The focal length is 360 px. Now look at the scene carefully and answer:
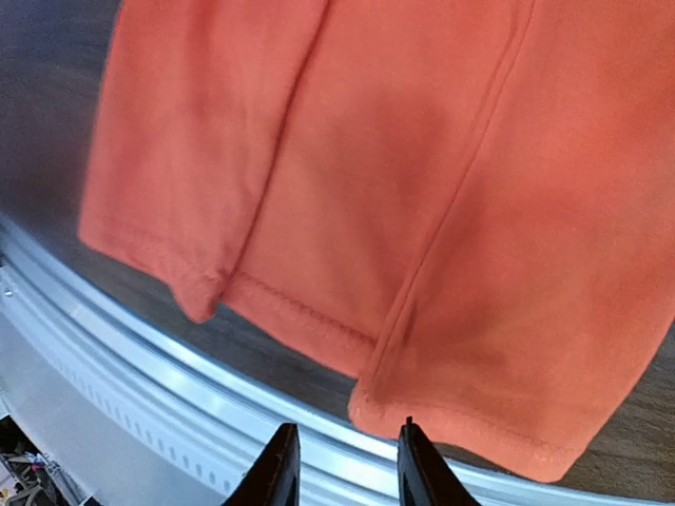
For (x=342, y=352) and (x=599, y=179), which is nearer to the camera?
(x=599, y=179)

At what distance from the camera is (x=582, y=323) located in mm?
96

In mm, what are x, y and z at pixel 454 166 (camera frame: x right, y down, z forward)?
(32, -25, 98)

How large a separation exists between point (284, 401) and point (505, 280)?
109mm

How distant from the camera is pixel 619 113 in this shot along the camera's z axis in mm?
77

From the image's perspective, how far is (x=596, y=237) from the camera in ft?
0.294

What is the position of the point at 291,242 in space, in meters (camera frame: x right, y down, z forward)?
(-0.017, -0.003, 0.121)

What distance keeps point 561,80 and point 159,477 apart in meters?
0.356

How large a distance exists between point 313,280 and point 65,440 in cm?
46.2

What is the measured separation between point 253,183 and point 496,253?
3.19 inches

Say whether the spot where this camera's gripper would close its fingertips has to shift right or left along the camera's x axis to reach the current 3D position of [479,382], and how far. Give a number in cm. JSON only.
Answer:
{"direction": "right", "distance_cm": 4.5}

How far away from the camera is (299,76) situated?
0.335 feet

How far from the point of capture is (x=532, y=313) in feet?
0.323

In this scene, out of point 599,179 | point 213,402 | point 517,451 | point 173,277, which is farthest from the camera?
point 213,402

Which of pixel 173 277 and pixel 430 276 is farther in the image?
pixel 173 277

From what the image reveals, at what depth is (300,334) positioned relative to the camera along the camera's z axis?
0.133 meters

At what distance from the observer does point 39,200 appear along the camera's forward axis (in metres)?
0.174

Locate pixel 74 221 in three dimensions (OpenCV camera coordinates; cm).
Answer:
(-15.4, -1.7, 16.5)

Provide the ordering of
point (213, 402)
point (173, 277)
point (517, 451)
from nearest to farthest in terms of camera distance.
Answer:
point (517, 451), point (173, 277), point (213, 402)

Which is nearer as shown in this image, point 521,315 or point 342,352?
point 521,315

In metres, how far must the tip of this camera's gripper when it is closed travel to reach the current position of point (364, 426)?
0.035

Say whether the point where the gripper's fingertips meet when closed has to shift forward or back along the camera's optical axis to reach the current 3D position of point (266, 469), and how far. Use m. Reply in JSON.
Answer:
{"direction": "back", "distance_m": 0.025}

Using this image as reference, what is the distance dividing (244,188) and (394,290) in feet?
0.202

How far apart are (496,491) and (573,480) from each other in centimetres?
3.8

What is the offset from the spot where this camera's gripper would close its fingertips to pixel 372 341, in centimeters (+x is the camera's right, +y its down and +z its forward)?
(0.9, -2.3, 3.2)

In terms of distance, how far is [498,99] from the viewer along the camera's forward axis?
0.289 ft

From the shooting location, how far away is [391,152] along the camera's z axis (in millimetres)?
102
